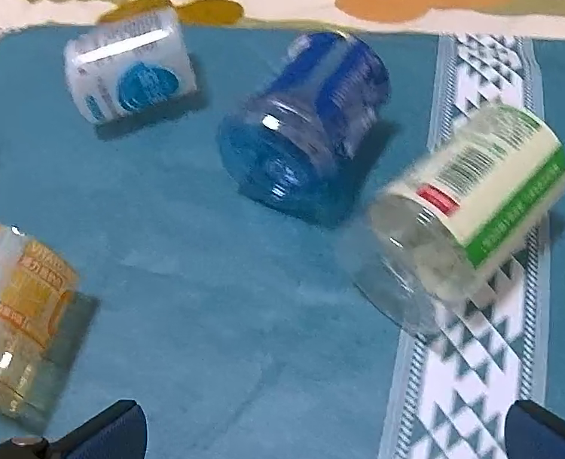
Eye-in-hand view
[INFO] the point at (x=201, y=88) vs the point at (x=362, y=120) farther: point at (x=201, y=88)
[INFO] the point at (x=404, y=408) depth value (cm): 24
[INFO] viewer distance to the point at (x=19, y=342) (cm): 24
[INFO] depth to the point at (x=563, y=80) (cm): 35
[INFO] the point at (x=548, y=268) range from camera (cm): 27
